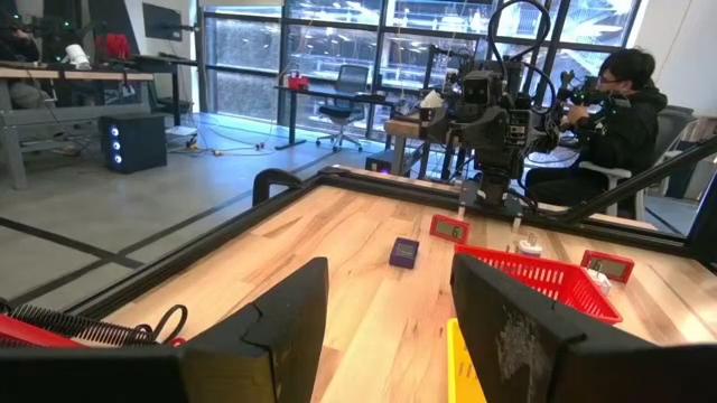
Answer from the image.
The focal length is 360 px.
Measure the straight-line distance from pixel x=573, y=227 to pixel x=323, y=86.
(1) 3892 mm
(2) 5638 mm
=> 1
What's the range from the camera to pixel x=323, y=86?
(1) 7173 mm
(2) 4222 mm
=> 2
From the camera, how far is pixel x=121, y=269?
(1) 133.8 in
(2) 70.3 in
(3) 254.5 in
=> 2
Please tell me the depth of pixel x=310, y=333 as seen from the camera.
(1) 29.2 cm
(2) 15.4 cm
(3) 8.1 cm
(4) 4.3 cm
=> 3
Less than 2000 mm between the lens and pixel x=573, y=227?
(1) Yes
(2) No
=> 1
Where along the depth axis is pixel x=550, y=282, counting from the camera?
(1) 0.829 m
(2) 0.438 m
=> 2
